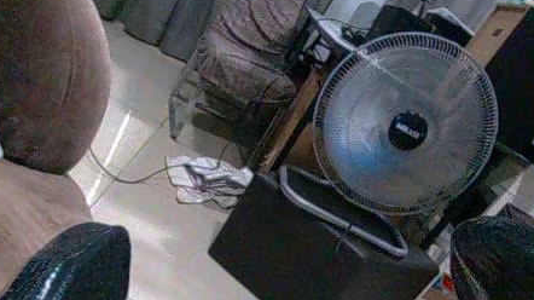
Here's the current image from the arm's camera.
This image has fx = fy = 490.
The gripper's maximum opening is 10 in. Is the fan too wide to go between the fingers?
Yes
In which direction, left or right, would the fan need to slide to be horizontally centred in this wrist-camera image?
Left
